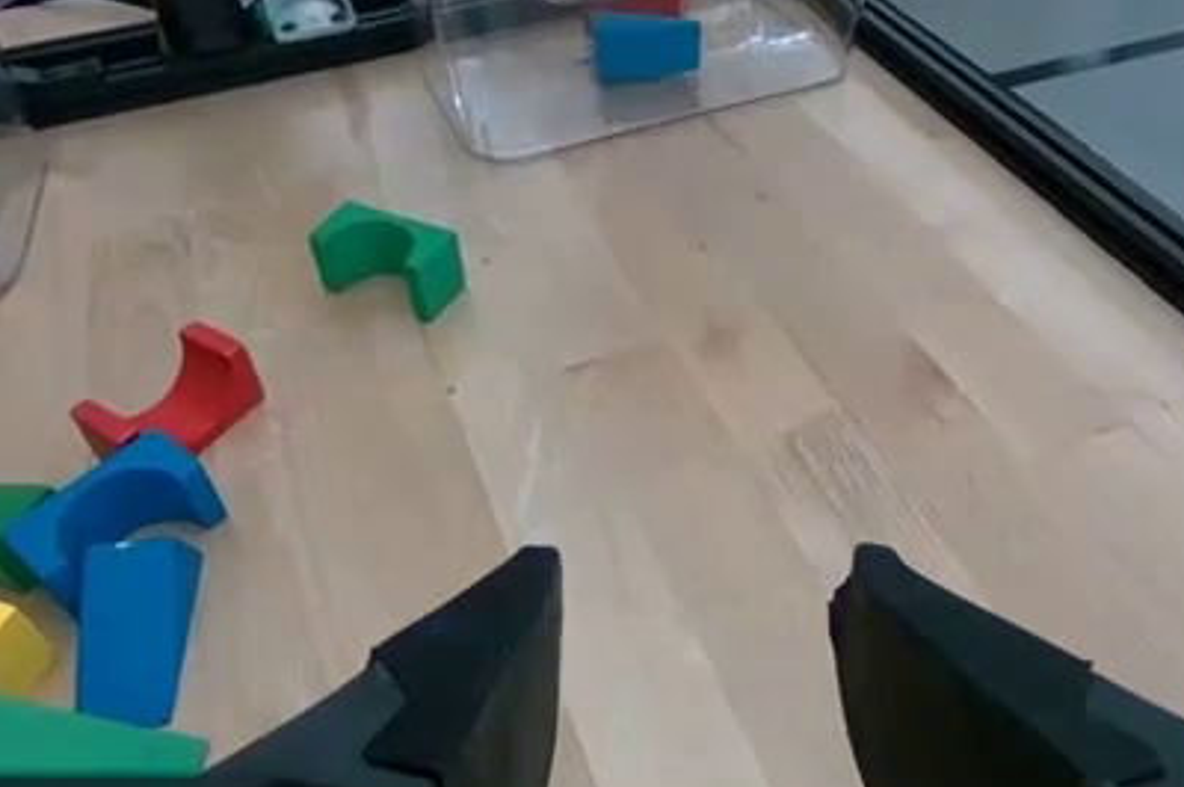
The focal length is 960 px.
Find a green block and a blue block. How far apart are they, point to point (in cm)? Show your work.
Green block: at (371, 244), depth ≈ 42.8 cm
Blue block: at (143, 572), depth ≈ 30.9 cm
Difference across the image ≈ 13.4 cm
Depth difference = 42.8 − 30.9 = 11.9 cm
Total distance = √(difference across the image² + depth difference²) = √(13.4² + 11.9²) = 17.9 cm
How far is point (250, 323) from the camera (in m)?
0.424
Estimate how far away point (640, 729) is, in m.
0.287
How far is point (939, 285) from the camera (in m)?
0.421
